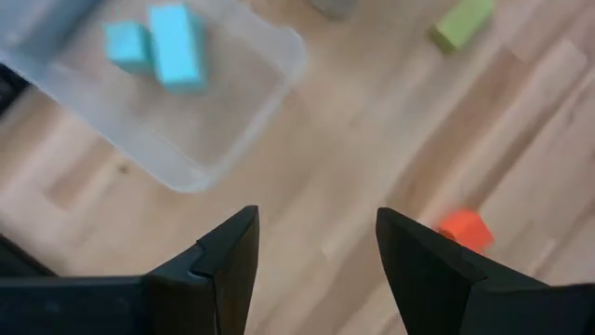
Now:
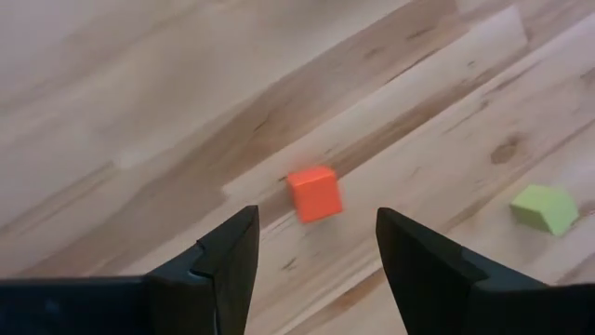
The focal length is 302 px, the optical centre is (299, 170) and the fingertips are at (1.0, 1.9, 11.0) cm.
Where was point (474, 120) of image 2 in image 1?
[567, 132]
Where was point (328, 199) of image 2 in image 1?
[481, 234]
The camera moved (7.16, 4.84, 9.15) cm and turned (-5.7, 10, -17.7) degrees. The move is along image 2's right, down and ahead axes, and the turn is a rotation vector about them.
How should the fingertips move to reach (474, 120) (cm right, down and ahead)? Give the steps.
In image 1: (567, 132)
Lens distortion: small
Without the rotation = (567, 132) rotated by (5.7, -10, 17.7) degrees = (489, 175)
Disparity in y = 175 - 120 = 55 px
Pixels from centre = 175 - 170 = 5 px
Depth = (focal length * move down - pixels from centre * move ahead) / disparity = (302 * 4.84 - 5 * 9.15) / 55 = (1461.68 - 45.75) / 55 = 1415.93 / 55 = 25.7 cm
Right of the camera: about 15.1 cm
Down from the camera: about -4.3 cm
From the fingertips = (right, down, depth) - fingertips = (15.1, -4.3, 25.7) - (1.0, 1.9, 11.0) = (14.1, -6.2, 14.7) cm
Would closing now pinch that exact spot? no
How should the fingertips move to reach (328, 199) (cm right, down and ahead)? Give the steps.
In image 1: (481, 234)
Lens distortion: small
Without the rotation = (481, 234) rotated by (5.7, -10, 17.7) degrees = (393, 239)
Disparity in x = 393 - 328 = 65 px
Pixels from centre = 393 - 299 = 94 px
Depth = (focal length * move right - pixels from centre * move ahead) / disparity = (302 * 7.16 - 94 * 9.15) / 65 = (2162.32 - 860.1) / 65 = 1302.22 / 65 = 20.0 cm
Right of the camera = (x - centre x) * depth / focal length = (328 - 299) * 20.0 / 302 = 1.9 cm
Down from the camera = (y - centre y) * depth / focal length = (199 - 170) * 20.0 / 302 = 1.9 cm
From the fingertips = (right, down, depth) - fingertips = (1.9, 1.9, 20.0) - (1.0, 1.9, 11.0) = (0.9, 0.0, 9.0) cm
Would closing now pinch that exact spot? no
